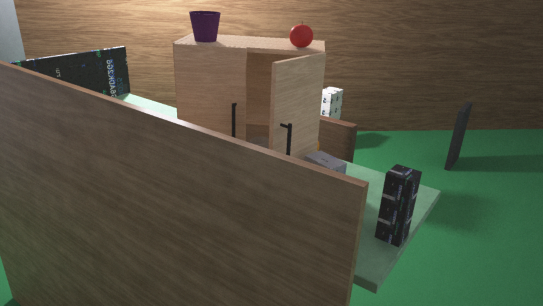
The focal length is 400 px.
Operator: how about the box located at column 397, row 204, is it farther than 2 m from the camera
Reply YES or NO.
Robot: NO
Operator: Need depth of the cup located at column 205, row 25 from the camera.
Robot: 1.15 m
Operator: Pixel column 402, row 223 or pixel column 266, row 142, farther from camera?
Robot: pixel column 266, row 142
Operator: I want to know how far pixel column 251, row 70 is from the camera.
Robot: 1.35 m
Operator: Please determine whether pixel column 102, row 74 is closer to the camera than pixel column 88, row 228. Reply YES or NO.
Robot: NO
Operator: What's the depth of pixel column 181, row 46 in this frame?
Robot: 1.14 m
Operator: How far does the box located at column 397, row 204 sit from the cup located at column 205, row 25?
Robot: 0.72 m
